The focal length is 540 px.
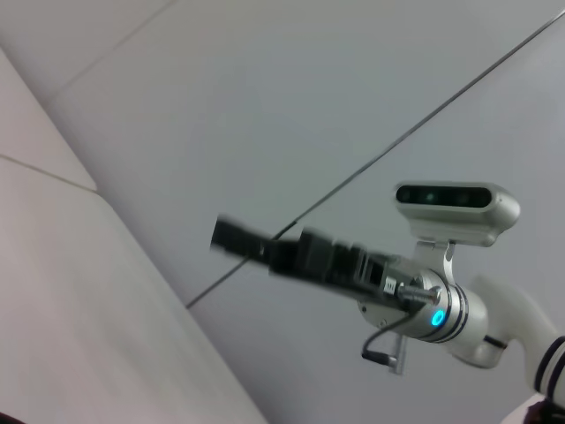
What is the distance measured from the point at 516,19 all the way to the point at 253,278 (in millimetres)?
489

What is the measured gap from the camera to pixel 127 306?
55.9 centimetres

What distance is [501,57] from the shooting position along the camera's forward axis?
71.0 centimetres

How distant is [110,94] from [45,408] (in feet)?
1.75

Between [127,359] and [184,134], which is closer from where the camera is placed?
[127,359]

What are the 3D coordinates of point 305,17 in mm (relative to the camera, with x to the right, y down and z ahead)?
(40, -273, 747)

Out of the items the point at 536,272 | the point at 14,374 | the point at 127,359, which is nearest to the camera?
the point at 14,374

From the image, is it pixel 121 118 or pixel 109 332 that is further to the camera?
pixel 121 118

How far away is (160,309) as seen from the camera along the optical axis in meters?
0.64

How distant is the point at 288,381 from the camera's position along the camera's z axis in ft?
2.37

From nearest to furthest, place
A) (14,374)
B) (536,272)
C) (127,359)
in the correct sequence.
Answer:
(14,374)
(127,359)
(536,272)

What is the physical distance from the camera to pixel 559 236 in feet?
2.27

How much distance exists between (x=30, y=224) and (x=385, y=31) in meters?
0.51

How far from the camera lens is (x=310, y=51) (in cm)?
74.4

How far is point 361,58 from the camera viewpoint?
28.95 inches

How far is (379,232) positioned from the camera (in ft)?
2.36

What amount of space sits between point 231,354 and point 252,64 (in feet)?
1.31

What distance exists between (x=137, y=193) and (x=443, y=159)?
0.42 m

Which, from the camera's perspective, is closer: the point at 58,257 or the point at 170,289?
the point at 58,257

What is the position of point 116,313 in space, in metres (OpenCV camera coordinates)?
(-0.155, 0.095, 0.522)

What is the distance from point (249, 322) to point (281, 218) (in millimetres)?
149

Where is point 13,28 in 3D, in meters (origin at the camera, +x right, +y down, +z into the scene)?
(-0.382, -0.270, 0.788)

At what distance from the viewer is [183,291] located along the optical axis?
0.74 metres
